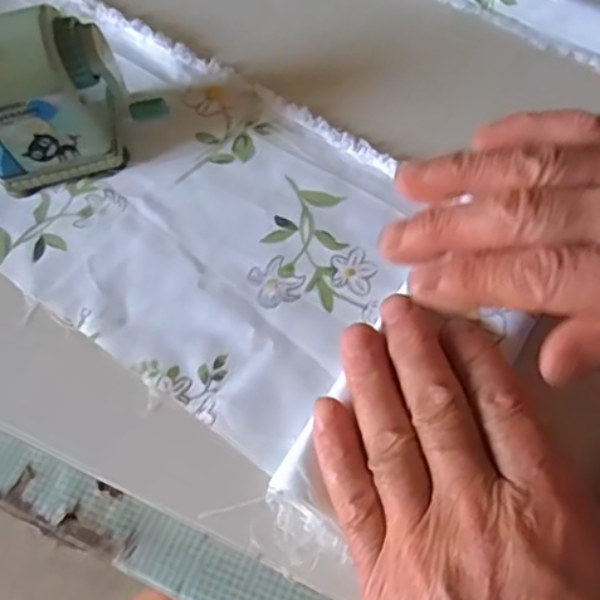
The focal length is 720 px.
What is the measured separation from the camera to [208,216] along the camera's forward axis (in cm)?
34.2

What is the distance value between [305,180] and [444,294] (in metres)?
0.118

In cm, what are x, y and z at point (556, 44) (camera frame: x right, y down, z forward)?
(13.3, -13.2, 35.3)

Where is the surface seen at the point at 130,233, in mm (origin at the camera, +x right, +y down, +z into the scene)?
(-78, -33, 346)

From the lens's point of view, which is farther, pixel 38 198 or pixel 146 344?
pixel 38 198

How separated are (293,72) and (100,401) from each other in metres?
0.187

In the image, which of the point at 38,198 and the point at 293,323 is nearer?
the point at 293,323

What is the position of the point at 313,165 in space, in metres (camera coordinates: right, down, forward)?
(0.007, -0.066, 0.344)

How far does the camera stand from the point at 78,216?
1.166 ft

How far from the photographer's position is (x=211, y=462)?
11.39 inches

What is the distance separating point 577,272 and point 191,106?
22.8 centimetres

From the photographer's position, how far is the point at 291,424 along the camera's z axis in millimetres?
291

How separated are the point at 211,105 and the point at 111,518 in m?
0.202

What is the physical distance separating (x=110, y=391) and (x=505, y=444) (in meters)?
0.163

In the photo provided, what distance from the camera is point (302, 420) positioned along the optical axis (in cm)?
29.1

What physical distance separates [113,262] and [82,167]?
54mm

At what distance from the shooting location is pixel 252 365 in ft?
1.001

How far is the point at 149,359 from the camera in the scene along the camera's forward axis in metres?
0.314

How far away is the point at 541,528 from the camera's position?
0.690ft

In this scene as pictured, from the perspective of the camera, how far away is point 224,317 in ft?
1.038
